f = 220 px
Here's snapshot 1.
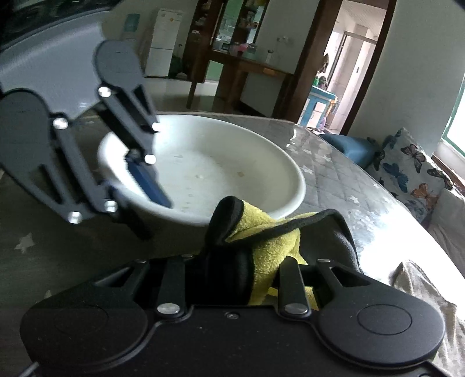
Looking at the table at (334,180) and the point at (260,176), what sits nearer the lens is the point at (260,176).
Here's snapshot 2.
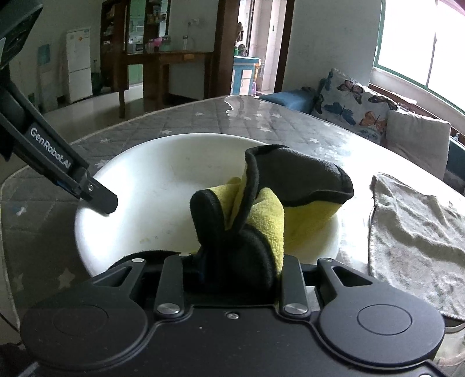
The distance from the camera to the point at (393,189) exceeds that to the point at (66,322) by 24.5 cm.
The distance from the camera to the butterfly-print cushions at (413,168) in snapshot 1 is 109.4 cm.
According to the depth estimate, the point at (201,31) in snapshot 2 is 186.3 cm from the camera.
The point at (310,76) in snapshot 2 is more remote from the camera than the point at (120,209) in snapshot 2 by 138.9 cm.
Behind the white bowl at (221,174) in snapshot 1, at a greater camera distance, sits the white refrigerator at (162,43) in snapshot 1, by 280.0 cm.
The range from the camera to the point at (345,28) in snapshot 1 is 254.0 cm.
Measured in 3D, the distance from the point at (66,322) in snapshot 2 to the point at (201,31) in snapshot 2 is 257.8 cm.
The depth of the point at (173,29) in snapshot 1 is 296.8 cm.
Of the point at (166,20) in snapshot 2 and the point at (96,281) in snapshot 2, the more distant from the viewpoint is the point at (166,20) in snapshot 2.
